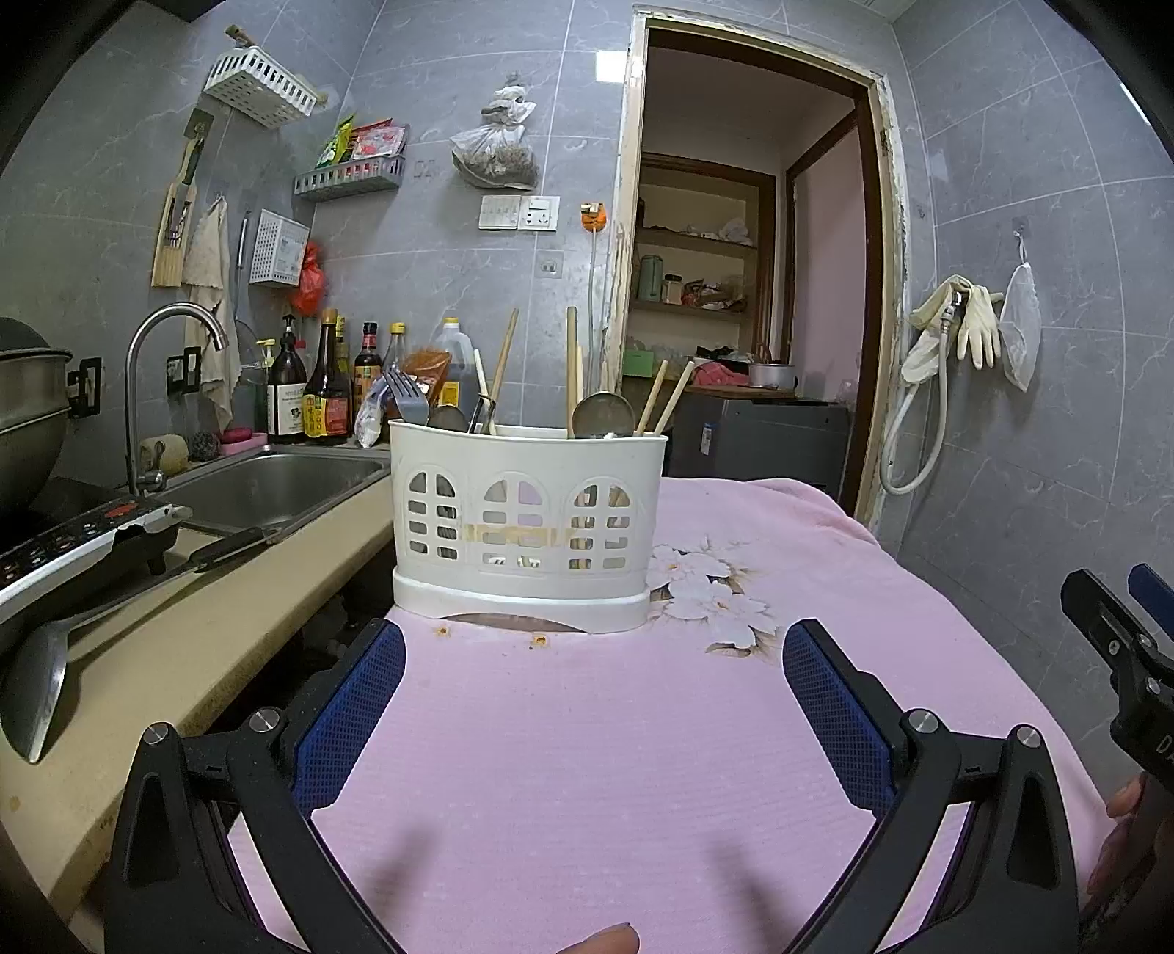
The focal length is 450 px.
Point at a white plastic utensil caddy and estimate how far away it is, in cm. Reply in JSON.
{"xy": [523, 521], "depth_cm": 27.0}
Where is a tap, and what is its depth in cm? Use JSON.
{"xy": [218, 329], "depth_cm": 41.6}
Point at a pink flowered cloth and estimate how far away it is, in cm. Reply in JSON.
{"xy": [544, 789], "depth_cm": 16.1}
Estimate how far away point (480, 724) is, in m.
0.197
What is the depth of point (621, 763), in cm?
18.0
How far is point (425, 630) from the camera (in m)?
0.270
